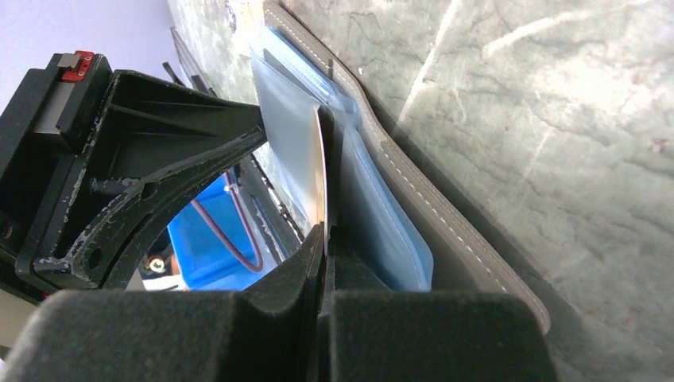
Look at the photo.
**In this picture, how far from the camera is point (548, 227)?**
about 6.8 centimetres

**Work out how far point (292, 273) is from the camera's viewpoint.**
about 9.0 centimetres

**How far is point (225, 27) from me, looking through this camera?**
about 25.7 centimetres

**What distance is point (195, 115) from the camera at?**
about 18.0 centimetres

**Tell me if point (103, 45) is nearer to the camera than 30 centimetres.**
nope

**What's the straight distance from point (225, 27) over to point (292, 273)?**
about 23.3 centimetres

